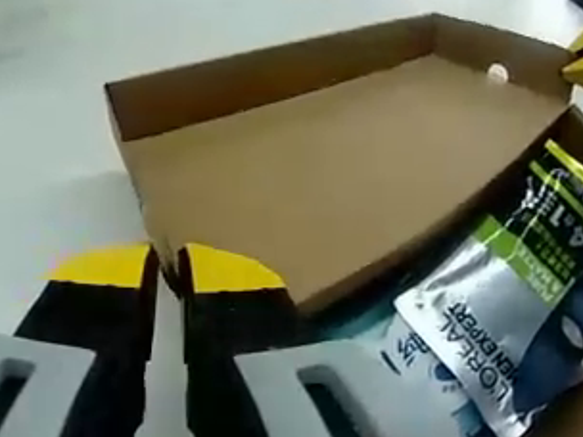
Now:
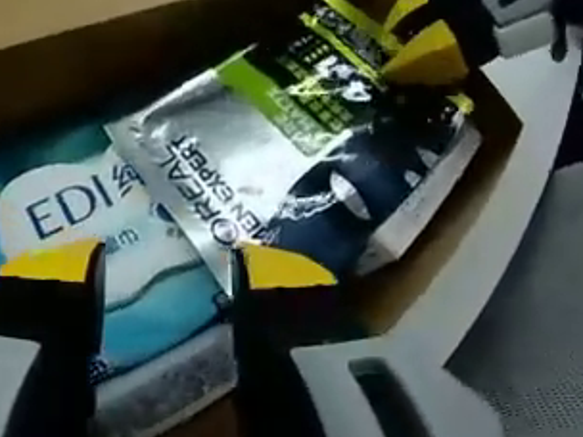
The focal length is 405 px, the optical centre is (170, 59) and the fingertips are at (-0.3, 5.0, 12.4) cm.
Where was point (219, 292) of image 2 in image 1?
[475, 424]
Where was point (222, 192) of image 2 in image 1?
[487, 346]
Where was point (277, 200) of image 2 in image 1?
[525, 345]
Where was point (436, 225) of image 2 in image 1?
out of view
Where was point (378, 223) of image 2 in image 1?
out of view
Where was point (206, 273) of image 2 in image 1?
[473, 412]
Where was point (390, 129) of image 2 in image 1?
out of view
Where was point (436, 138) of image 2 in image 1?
out of view
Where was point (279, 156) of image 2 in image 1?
[527, 308]
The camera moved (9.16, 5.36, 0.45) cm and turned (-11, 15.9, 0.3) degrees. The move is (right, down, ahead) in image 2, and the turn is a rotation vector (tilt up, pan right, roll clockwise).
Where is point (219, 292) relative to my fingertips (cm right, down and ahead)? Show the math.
Same point in image 1: (475, 424)
Lens distortion: too large to triangulate
Depth ≈ 14.7 cm
Right of the camera ≈ 2.0 cm
Down from the camera ≈ 9.6 cm
Offset = (right, down, depth) - fingertips = (2.0, 9.6, 14.7) - (-0.3, 5.0, 12.4) = (2.3, 4.6, 2.3) cm
Between the fingers? no
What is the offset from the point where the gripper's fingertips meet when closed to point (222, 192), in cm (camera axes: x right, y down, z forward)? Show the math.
Same point in image 1: (487, 346)
Lens distortion: too large to triangulate
Depth ≈ 16.6 cm
Right of the camera ≈ 2.2 cm
Down from the camera ≈ 5.7 cm
Offset = (right, down, depth) - fingertips = (2.2, 5.7, 16.6) - (-0.3, 5.0, 12.4) = (2.5, 0.7, 4.2) cm
Between the fingers? no
